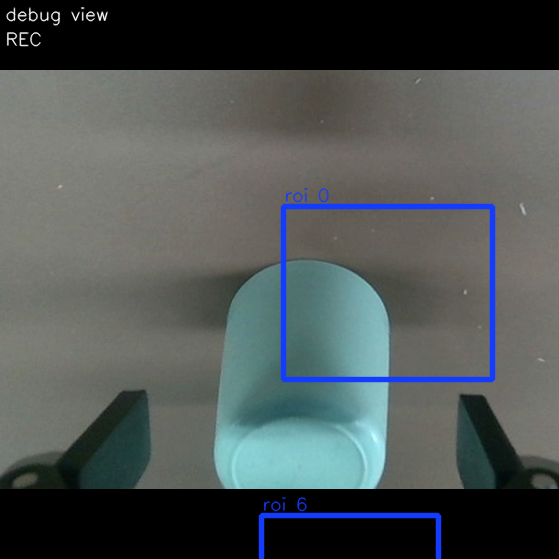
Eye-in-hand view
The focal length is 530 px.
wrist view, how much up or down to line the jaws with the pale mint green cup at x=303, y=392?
0.5 cm up

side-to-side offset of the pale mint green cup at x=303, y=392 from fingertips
0.2 cm left

